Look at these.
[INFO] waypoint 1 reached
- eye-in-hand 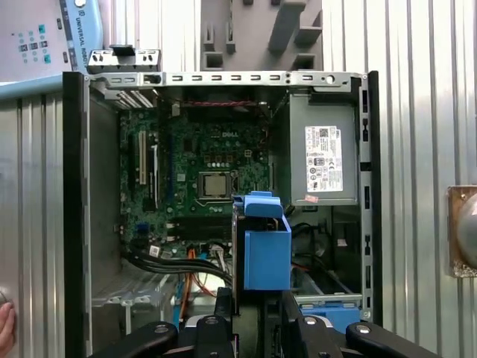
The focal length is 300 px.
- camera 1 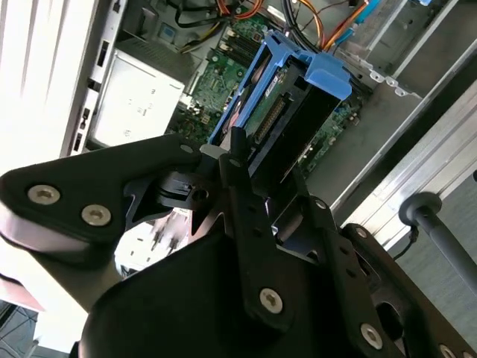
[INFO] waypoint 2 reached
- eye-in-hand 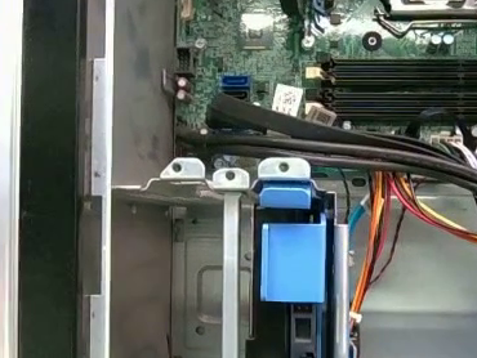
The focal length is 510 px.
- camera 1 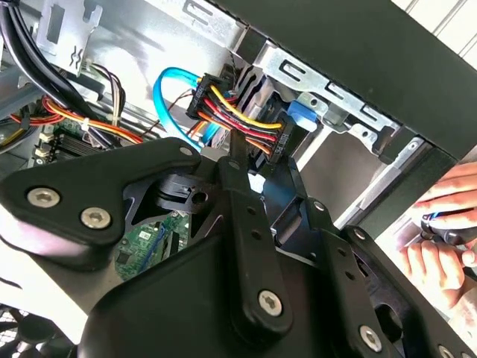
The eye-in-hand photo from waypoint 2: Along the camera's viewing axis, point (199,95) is 32 cm out.
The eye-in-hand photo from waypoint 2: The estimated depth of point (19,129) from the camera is 17 cm.
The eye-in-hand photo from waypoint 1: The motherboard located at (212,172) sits 48 cm from the camera.
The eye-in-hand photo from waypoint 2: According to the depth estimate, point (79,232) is 16 cm from the camera.
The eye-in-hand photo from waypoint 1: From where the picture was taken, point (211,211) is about 48 cm away.
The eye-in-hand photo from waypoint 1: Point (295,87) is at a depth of 34 cm.
